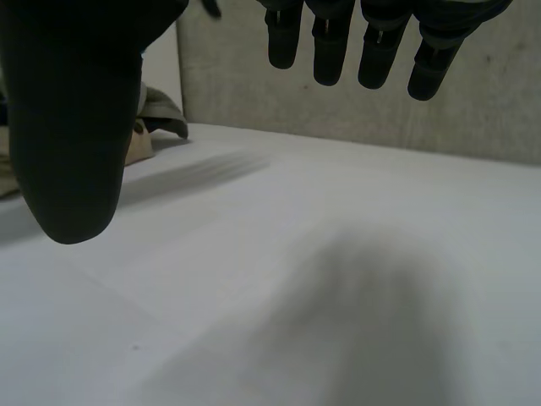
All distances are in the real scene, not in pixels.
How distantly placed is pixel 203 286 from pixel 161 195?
193 millimetres

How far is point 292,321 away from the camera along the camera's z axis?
190 millimetres

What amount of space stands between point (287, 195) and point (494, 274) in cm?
21.0

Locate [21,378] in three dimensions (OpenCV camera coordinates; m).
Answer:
(-0.116, 0.084, 0.156)

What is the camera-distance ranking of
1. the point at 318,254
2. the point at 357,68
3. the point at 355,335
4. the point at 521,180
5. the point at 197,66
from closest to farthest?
the point at 355,335, the point at 318,254, the point at 521,180, the point at 357,68, the point at 197,66

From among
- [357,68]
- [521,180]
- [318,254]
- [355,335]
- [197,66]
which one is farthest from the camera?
[197,66]

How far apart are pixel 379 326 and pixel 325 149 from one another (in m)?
0.446

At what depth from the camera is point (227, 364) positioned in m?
0.163

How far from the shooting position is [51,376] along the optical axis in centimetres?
15.6

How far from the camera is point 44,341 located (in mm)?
178

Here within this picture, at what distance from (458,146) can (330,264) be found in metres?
0.433

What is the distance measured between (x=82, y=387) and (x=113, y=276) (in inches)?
3.64

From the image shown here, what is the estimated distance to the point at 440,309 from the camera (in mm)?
198

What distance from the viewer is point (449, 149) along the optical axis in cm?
56.2

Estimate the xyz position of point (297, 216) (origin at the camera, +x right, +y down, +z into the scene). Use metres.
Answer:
(0.030, 0.016, 0.327)

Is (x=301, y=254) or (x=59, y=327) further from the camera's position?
(x=301, y=254)

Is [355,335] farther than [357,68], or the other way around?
[357,68]

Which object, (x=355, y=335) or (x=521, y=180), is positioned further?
(x=521, y=180)

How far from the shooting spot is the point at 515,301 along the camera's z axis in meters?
0.205

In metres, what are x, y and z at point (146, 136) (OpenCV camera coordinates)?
(-0.200, -0.105, 0.549)

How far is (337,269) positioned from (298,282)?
1.28 inches

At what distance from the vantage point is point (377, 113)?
616 mm

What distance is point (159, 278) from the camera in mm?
231
